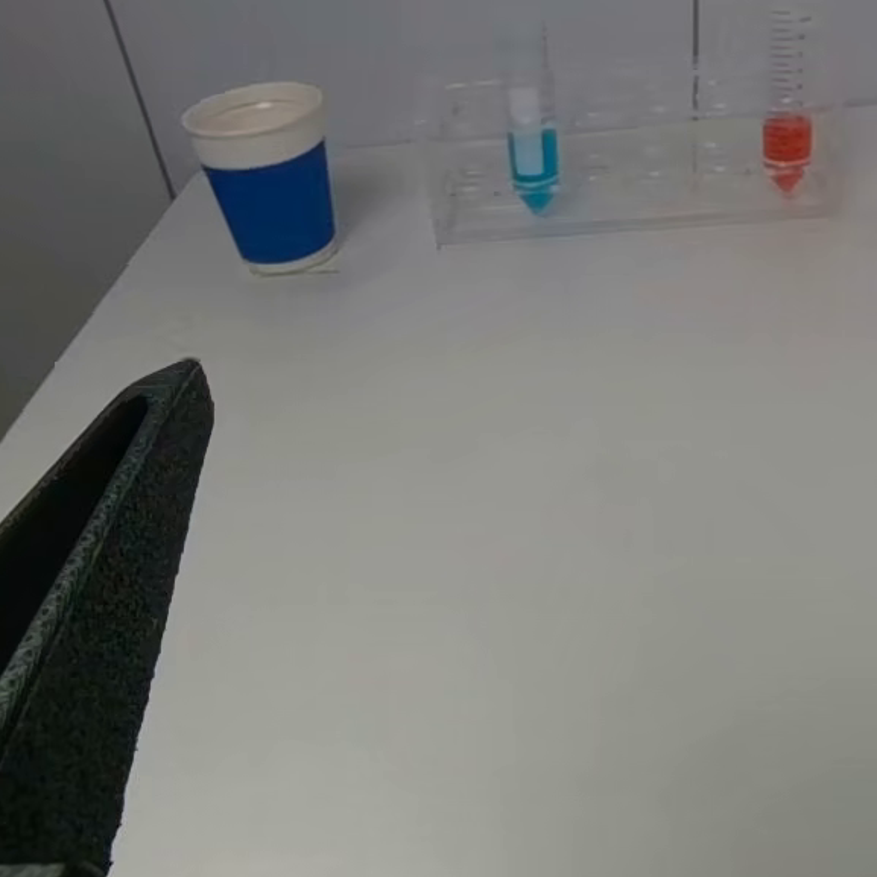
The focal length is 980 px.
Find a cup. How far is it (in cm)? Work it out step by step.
Location: (254, 128)
Edge pixels: (250, 85), (268, 275)
Apparent span = √((268 - 250)² + (275 - 85)²) = 191 px
Actual span ≈ 11.2 cm
Distance = focal length × actual span / apparent span = 980 × 11.2 / 191 = 57.5 cm
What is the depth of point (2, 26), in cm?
70.7
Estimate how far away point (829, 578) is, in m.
0.360
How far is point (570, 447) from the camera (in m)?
0.432
